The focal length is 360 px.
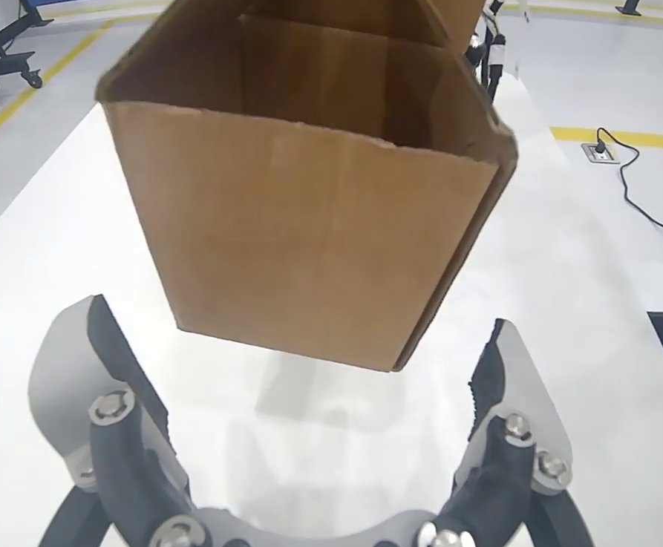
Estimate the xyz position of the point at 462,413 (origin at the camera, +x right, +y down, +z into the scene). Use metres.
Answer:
(0.086, 0.090, 0.226)

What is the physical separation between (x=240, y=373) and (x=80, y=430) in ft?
0.550

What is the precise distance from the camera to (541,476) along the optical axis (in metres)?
0.073

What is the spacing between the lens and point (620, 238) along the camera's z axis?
1.165 m

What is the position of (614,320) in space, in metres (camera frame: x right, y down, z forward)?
(0.220, 0.036, 0.275)

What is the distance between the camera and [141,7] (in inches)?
107.79

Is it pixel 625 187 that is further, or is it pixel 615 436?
pixel 625 187

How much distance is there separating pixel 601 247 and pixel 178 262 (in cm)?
36.6

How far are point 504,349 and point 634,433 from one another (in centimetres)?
20.4

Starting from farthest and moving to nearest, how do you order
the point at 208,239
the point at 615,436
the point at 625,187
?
the point at 625,187, the point at 615,436, the point at 208,239

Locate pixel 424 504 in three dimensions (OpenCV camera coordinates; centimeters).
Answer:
(5.3, 13.1, 19.0)

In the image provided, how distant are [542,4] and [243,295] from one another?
334.7 cm

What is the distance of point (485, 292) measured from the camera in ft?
0.950

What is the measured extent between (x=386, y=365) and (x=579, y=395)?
0.190 m

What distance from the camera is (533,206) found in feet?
1.179

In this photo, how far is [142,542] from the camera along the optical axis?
55 millimetres

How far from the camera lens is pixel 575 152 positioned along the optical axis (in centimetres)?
146.8

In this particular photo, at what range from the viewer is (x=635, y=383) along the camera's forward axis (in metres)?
0.241

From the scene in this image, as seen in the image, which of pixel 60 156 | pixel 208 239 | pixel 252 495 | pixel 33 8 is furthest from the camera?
pixel 33 8

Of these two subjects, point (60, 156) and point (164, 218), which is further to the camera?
point (60, 156)

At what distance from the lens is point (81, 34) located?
8.335ft

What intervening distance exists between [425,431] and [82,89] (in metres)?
2.535

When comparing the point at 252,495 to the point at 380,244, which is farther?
the point at 252,495
